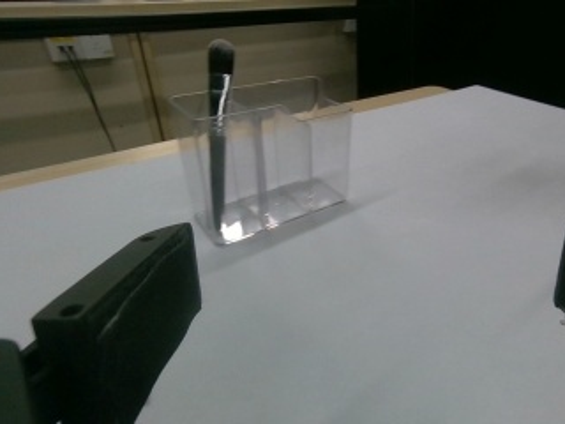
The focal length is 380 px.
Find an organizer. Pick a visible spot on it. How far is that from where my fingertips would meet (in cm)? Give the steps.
Where the fingertips would meet: pixel (374, 234), depth ≈ 11.2 cm
Organizer: pixel (265, 154), depth ≈ 27.5 cm
Ahead = object depth − fingertip depth = 27.5 − 11.2 = 16.3 cm
Right of the fingertips ≈ -6.3 cm
Down from the fingertips ≈ -4.7 cm
Total distance = √(ahead² + right² + down²) = √(16.3² + (-6.3)² + (-4.7)²) = 18.1 cm
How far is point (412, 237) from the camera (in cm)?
30.9
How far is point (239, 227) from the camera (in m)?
0.289
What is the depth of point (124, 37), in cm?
125.8
